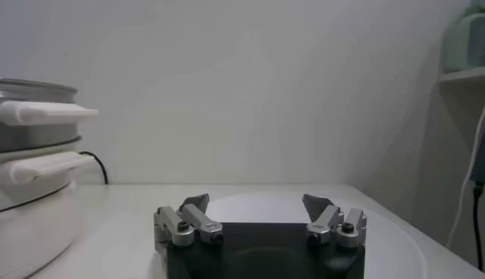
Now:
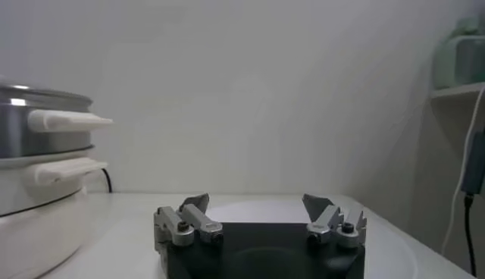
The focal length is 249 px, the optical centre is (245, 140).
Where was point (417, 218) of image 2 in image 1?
[422, 207]
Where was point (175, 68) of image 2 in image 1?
[169, 54]
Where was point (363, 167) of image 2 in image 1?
[367, 156]
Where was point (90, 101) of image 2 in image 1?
[73, 91]
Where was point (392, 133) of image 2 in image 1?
[398, 120]
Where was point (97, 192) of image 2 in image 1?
[91, 183]
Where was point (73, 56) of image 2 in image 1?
[62, 43]
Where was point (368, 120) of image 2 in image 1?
[373, 106]
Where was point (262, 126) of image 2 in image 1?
[262, 114]
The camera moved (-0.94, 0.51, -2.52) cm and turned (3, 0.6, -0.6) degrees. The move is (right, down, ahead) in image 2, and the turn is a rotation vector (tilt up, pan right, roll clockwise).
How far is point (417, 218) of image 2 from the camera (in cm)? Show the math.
Match in image 1: (422, 207)
Lens distortion: small
Without the rotation = (422, 207) rotated by (-3, -0.6, 0.6) degrees = (420, 223)
Shift in y = 223 − 218 = 5 px, too small to triangulate
Depth ≈ 73.2 cm
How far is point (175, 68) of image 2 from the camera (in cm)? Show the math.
Match in image 1: (169, 54)
Lens distortion: small
Without the rotation = (169, 54) rotated by (-3, -0.6, 0.6) degrees = (168, 67)
Shift in x = 168 − 175 = -7 px, too small to triangulate
Depth ≈ 64.7 cm
